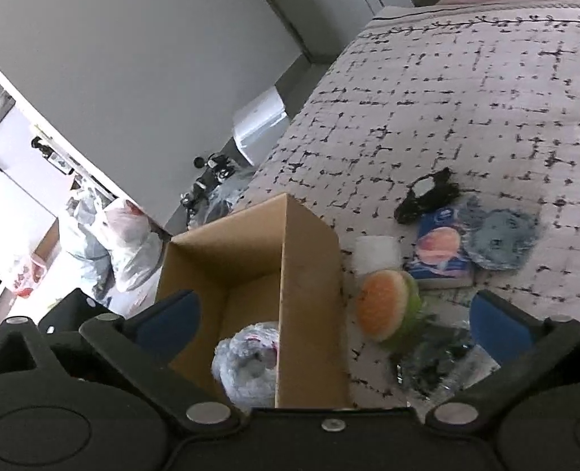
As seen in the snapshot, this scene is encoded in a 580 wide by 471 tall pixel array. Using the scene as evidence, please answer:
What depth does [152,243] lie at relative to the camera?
1.442m

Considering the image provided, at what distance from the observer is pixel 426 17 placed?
0.536m

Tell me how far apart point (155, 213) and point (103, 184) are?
0.264 metres

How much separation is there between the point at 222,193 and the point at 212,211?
6.2 centimetres

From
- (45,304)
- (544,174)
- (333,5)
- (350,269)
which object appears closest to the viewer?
(544,174)

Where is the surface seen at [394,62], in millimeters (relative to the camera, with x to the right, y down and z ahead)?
(136, -229, 514)

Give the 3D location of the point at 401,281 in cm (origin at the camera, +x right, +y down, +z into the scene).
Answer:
(8.3, 3.6, 30.7)

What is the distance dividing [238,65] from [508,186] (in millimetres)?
1353

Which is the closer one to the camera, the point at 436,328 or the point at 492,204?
the point at 436,328

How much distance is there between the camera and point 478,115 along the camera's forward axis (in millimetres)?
393

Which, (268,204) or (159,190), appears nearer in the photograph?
(268,204)

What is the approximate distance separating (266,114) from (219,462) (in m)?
1.370

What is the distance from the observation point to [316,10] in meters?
1.387

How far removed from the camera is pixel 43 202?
2178 millimetres

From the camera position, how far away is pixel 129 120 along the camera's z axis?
4.210 feet

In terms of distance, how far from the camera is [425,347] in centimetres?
26.0

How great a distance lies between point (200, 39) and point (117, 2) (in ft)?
1.127

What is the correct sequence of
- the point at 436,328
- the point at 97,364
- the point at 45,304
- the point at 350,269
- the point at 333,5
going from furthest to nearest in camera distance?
the point at 45,304 → the point at 333,5 → the point at 350,269 → the point at 436,328 → the point at 97,364

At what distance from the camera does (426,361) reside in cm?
25.5

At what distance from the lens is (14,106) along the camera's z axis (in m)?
1.912

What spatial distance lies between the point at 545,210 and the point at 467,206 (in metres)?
0.068

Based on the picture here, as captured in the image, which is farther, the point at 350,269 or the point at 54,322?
the point at 54,322

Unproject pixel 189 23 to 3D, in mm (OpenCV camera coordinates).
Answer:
(-369, -724, 1310)
